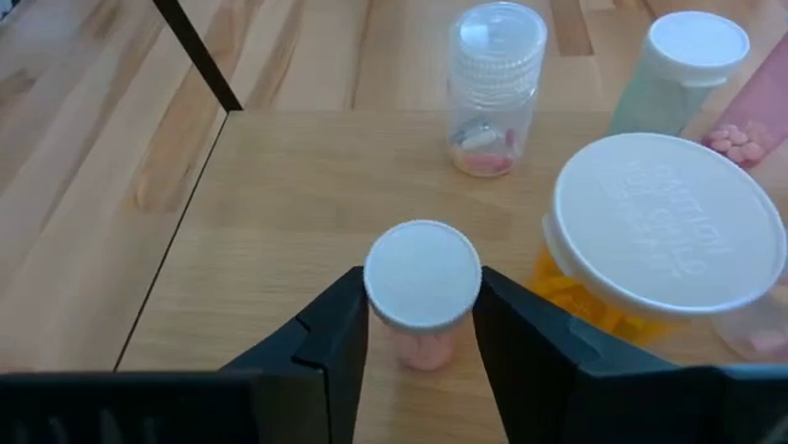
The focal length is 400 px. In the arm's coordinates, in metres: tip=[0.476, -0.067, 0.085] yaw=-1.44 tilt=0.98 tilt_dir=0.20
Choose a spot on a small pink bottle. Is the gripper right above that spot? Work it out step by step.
Small pink bottle: at (422, 294)
Going straight down, the gripper lands at: (431, 291)
Offset right in the picture: about -0.002 m
Offset up in the picture: about -0.010 m
Picture right, in the arm's axes = (cos(yaw), sin(yaw)) = (cos(-1.44), sin(-1.44)) = (0.130, -0.991)
Picture up, in the arm's axes = (-sin(yaw), cos(yaw)) = (0.991, 0.130)
Move = offset right * picture right + offset up * picture up = -0.002 * (0.130, -0.991) + (-0.010) * (0.991, 0.130) = (-0.010, 0.001) m
New position = tip + move = (0.476, -0.067) + (-0.010, 0.001) = (0.466, -0.066) m
Length of the move = sqrt((-0.010)^2 + 0.001^2) = 0.010 m
Lined up (within 0.02 m)? 0.010 < 0.02, so yes
